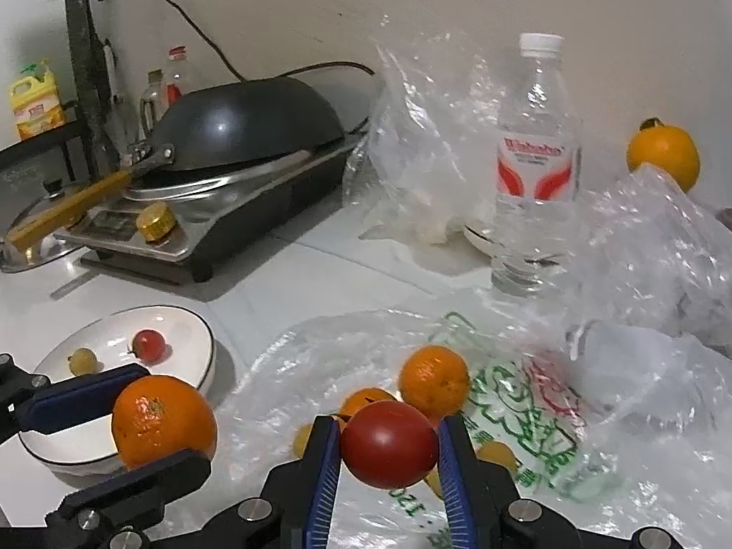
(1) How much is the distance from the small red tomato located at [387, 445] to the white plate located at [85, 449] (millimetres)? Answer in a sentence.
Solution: The straight-line distance between the small red tomato located at [387, 445] and the white plate located at [85, 449] is 257 millimetres.
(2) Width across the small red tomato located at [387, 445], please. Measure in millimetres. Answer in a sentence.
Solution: The width across the small red tomato located at [387, 445] works out to 26 millimetres.
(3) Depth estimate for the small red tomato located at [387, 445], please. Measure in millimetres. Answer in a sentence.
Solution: Seen from the camera, the small red tomato located at [387, 445] lies at a depth of 112 millimetres.
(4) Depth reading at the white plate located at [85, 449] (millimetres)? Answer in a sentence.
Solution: From where the picture was taken, the white plate located at [85, 449] is about 242 millimetres away.
